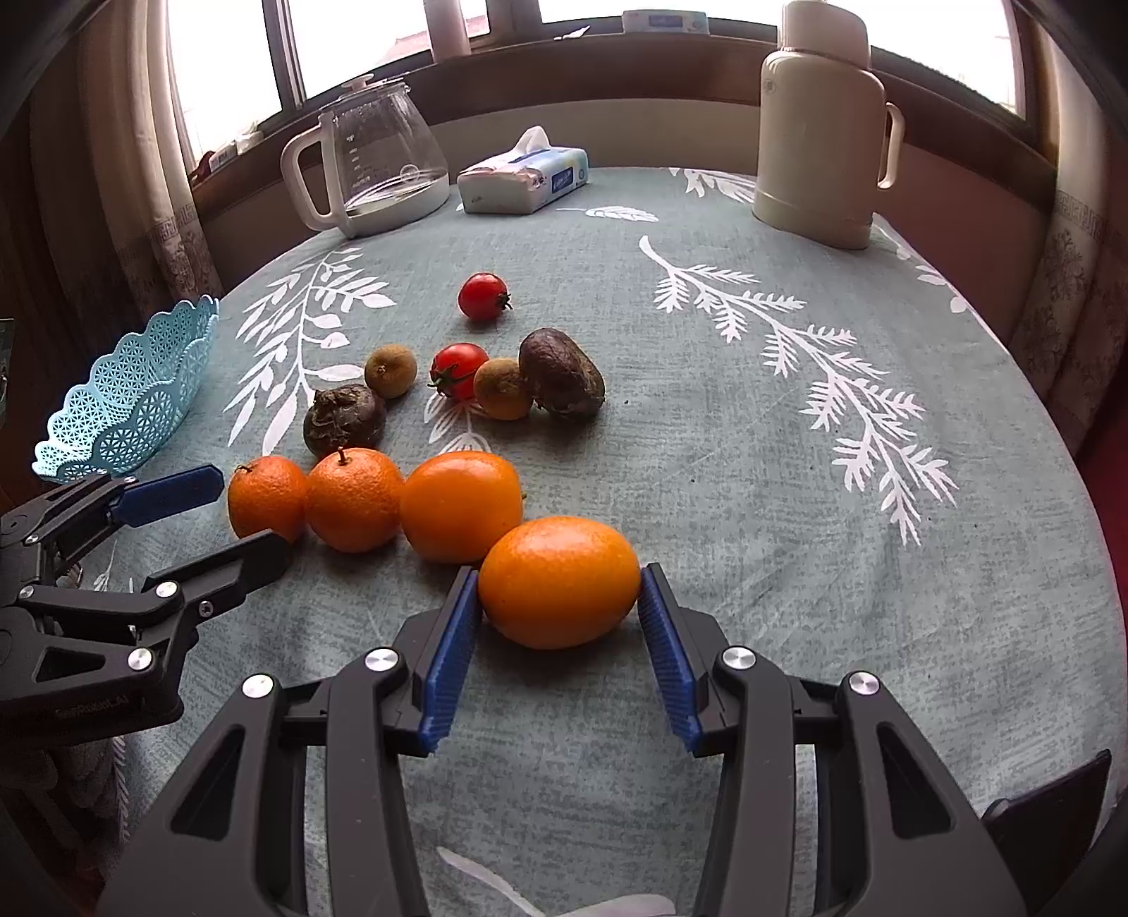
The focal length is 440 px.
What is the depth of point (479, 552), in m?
0.132
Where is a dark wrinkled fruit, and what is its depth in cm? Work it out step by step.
Position in the image: (562, 380)
Edges: (525, 338), (593, 415)
Size in the image = sqrt((593 - 525)^2 + (415 - 338)^2) = 103 px
True size ≈ 4.1 cm
Distance from the camera = focal length * true size / size in the image = 440 * 4.1 / 103 = 17.5 cm
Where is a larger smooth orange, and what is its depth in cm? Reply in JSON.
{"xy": [558, 584], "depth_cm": 10.3}
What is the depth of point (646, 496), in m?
0.153
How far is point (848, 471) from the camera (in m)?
0.147
